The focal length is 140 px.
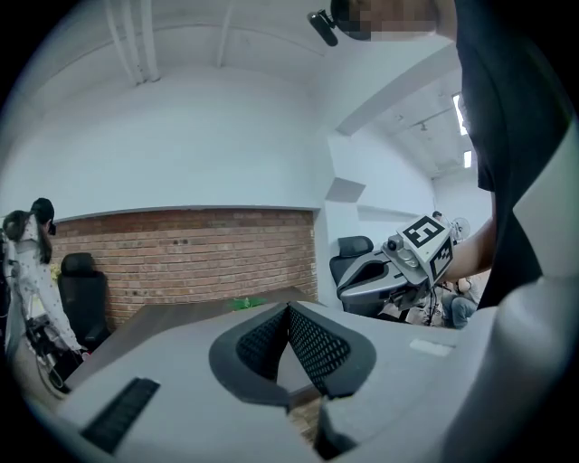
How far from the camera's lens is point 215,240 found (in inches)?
36.28

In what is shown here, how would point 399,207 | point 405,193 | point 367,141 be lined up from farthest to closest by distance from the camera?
1. point 405,193
2. point 399,207
3. point 367,141

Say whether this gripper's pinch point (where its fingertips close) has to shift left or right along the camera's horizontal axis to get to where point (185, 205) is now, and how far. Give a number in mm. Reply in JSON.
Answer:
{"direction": "left", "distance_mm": 664}

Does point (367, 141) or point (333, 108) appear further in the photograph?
point (367, 141)

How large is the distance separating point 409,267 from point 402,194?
2.628 meters

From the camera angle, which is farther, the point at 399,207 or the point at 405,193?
the point at 405,193

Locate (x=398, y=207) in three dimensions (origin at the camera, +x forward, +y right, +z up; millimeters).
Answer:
(1844, 1760, 390)

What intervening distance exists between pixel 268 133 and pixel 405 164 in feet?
9.842

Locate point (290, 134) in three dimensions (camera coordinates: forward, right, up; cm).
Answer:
(109.9, 1.4, 89.6)

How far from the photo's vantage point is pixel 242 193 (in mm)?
892

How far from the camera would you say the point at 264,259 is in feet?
3.490

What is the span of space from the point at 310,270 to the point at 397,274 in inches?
43.71

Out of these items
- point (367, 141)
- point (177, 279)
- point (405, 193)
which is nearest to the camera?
point (177, 279)

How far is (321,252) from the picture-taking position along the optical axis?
118.8 cm

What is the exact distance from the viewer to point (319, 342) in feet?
0.211

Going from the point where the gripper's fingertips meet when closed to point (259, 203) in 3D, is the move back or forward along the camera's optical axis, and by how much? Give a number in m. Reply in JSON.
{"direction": "forward", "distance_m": 0.830}

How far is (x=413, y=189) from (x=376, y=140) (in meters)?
1.415

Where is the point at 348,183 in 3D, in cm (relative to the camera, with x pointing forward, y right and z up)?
(106.7, 50.2, 41.2)

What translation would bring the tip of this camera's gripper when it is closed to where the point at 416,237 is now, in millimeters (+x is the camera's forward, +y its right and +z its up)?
(50, 182, 45)

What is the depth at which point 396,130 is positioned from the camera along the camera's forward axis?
6.649ft

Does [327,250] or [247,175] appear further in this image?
[327,250]

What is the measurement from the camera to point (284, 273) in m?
1.124

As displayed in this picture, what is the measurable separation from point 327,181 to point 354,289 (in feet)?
3.358

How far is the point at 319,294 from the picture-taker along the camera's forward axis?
1220 mm

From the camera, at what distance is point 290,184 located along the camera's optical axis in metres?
1.060

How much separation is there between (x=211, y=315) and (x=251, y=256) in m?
0.495

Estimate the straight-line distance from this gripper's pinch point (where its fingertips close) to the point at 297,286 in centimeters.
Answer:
114.2
